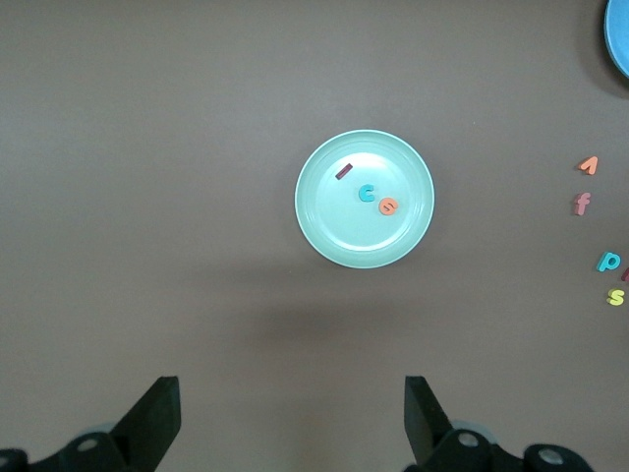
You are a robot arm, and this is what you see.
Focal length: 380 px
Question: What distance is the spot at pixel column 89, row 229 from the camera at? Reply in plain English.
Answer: That's 22.7 in.

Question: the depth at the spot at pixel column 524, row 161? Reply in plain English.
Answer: 21.7 in.

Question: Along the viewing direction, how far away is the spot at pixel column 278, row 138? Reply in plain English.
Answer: That's 21.7 in.

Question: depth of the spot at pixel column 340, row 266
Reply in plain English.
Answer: Looks like 22.8 in.

